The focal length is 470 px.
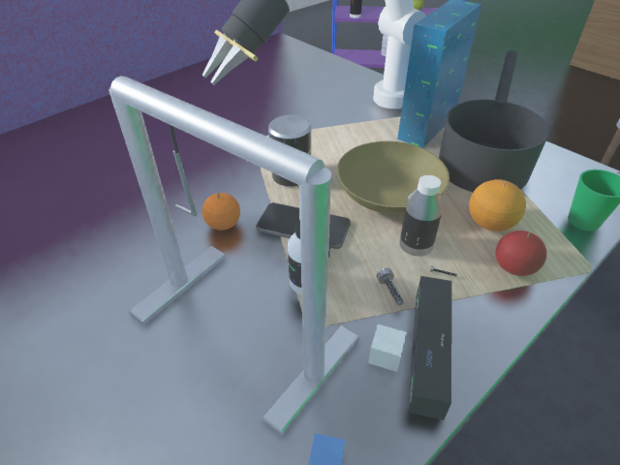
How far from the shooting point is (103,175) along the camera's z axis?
0.88 m

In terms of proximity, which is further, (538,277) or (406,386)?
(538,277)

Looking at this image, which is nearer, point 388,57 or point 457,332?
point 457,332

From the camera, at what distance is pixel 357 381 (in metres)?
0.58

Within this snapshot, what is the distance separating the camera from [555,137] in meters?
2.54

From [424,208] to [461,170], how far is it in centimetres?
20.5

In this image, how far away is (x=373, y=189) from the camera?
841 millimetres

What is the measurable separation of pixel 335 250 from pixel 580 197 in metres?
0.39

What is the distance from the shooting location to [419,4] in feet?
8.11

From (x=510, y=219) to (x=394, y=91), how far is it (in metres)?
0.45

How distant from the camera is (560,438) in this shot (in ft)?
4.55

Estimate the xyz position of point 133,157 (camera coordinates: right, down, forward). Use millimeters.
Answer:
(-197, -84, 516)

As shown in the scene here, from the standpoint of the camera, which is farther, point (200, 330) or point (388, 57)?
point (388, 57)

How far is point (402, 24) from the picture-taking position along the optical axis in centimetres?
92.6

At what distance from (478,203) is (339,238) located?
0.22 m

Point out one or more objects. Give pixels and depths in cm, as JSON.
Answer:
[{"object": "bottle", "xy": [421, 217], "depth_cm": 67.3}, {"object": "pot", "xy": [492, 132], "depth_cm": 92.5}, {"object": "block", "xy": [387, 348], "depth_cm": 56.9}, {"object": "bowl", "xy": [387, 173], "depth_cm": 87.1}]

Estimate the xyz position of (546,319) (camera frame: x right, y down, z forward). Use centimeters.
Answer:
(32.0, 11.8, 64.5)

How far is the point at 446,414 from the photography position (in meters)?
0.53
